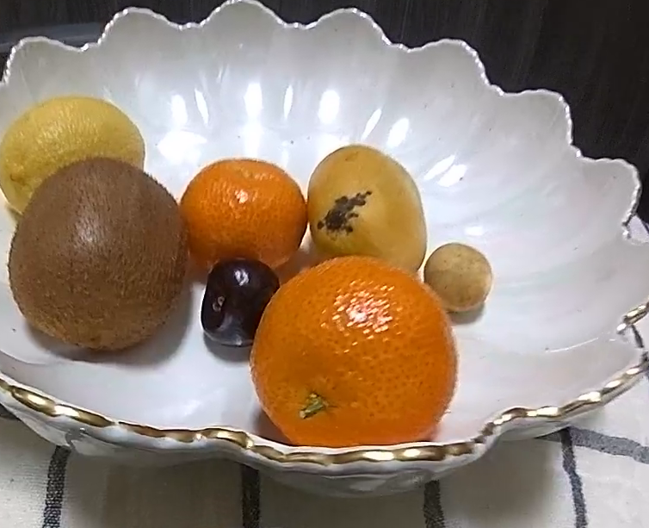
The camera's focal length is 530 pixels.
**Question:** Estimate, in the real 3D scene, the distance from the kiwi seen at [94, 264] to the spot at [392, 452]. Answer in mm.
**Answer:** 99 mm.

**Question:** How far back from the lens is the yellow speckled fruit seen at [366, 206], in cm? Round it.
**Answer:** 17 cm.

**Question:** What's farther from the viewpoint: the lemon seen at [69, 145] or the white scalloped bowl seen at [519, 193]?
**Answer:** The white scalloped bowl.

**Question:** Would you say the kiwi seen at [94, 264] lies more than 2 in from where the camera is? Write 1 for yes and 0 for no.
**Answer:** 1

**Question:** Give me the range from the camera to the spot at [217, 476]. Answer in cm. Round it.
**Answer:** 14 cm.

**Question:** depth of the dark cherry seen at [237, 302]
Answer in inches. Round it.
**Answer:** 6 in.

